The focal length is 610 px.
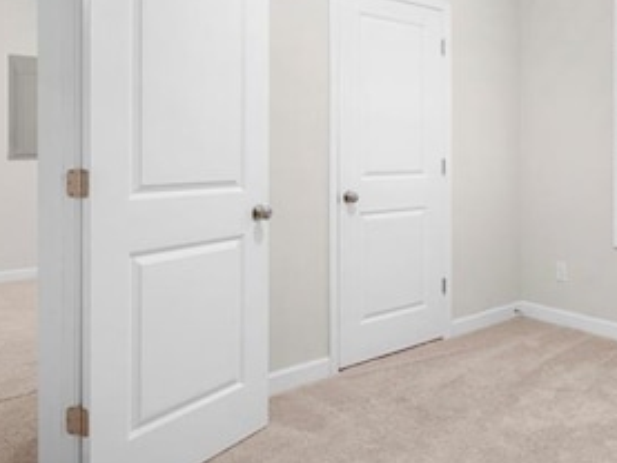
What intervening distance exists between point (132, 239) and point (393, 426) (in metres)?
1.30

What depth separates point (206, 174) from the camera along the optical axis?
2.43m

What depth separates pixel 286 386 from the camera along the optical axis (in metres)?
3.16

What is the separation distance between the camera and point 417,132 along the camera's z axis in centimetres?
355

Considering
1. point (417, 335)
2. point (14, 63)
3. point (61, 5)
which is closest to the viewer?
point (61, 5)

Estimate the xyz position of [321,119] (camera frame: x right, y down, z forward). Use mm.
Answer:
(88, -590, 3186)

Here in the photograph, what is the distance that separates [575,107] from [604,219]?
0.74m

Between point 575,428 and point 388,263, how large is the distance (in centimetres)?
140

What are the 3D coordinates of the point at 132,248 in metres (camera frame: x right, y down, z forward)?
(-0.54, 0.04, 2.20)

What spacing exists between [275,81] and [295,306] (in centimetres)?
112

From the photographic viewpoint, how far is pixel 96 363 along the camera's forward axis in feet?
7.01

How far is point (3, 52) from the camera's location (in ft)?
20.6

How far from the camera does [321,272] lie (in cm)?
328

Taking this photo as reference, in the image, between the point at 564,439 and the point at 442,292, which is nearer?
the point at 564,439

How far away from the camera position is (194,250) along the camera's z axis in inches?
95.4

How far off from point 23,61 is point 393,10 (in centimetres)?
429

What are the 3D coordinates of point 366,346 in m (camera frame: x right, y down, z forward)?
(0.35, 0.62, 3.46)

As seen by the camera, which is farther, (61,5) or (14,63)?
(14,63)

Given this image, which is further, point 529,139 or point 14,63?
point 14,63

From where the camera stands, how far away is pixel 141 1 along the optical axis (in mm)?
2161

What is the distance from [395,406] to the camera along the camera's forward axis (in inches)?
113

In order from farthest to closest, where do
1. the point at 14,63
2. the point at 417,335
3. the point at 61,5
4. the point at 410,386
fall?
the point at 14,63 → the point at 417,335 → the point at 410,386 → the point at 61,5

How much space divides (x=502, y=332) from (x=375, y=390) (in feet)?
3.83
